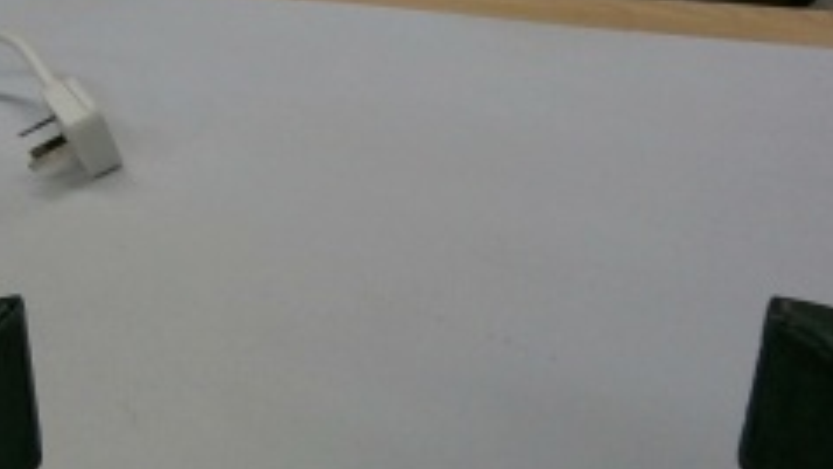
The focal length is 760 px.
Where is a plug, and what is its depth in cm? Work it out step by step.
Position in the image: (75, 138)
Edges: (49, 86), (75, 162)
Apparent size = √((75 - 49)² + (162 - 86)²) = 80 px
True size ≈ 3.4 cm
Distance from the camera = focal length · true size / apparent size = 760 · 3.4 / 80 = 32.3 cm
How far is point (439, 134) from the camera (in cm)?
33.3
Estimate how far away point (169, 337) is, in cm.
25.5
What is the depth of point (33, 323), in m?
0.270
